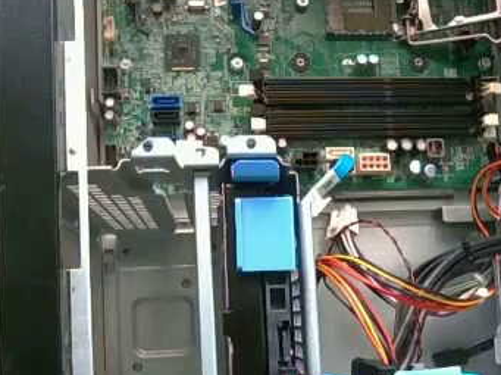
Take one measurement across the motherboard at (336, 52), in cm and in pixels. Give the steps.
Physical span ≈ 24.7 cm
Endpoints: (102, 52), (492, 52)
Span in the image = 492 - 102 = 390 px
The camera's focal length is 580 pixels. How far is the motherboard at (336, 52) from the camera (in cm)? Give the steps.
Depth = focal length × physical span / span in the image = 580 × 24.7 / 390 = 36.7 cm
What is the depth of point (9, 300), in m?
0.18
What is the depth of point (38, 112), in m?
0.18
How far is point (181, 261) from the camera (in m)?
0.36
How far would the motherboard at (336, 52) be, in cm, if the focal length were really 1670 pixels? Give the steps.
Depth = focal length × physical span / span in the image = 1670 × 24.7 / 390 = 105.8 cm
